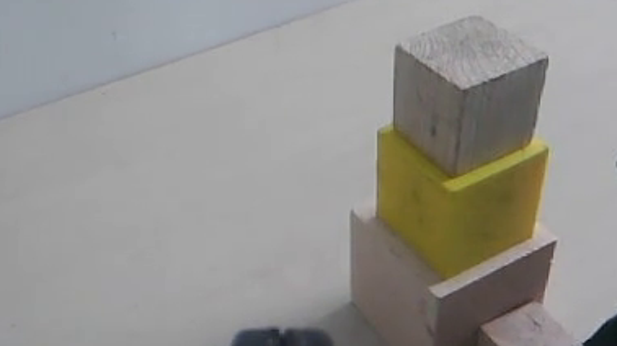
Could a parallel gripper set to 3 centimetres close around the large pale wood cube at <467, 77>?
No.
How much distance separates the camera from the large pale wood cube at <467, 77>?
323 millimetres.
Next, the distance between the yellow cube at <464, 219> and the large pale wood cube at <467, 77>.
67 millimetres.
